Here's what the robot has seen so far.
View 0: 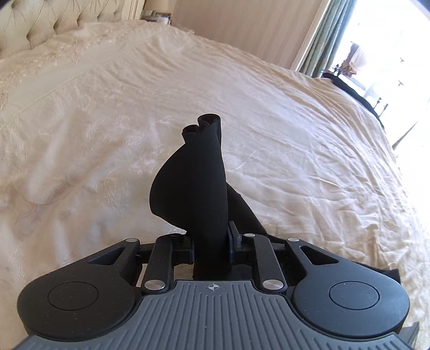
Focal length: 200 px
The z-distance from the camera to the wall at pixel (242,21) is 61 inches.
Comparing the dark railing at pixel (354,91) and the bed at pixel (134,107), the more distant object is the dark railing.
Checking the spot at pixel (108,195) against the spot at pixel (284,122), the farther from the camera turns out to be the spot at pixel (284,122).
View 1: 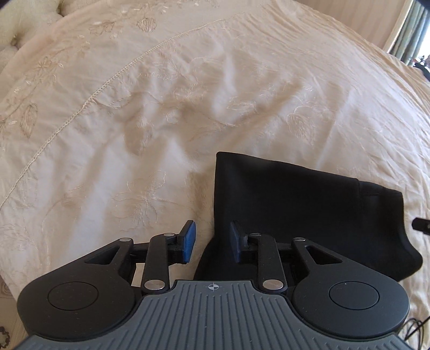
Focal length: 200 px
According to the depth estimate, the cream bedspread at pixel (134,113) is 10 inches from the camera.
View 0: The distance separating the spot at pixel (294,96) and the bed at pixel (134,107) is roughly 27 inches.
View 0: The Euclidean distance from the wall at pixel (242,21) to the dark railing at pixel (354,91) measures 52 inches.
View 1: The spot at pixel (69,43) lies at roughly 9 inches from the camera.
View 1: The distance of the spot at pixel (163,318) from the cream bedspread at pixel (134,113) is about 10 inches.
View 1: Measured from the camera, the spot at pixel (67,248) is 6 inches away.
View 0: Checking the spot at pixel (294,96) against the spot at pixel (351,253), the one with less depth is the spot at pixel (351,253).
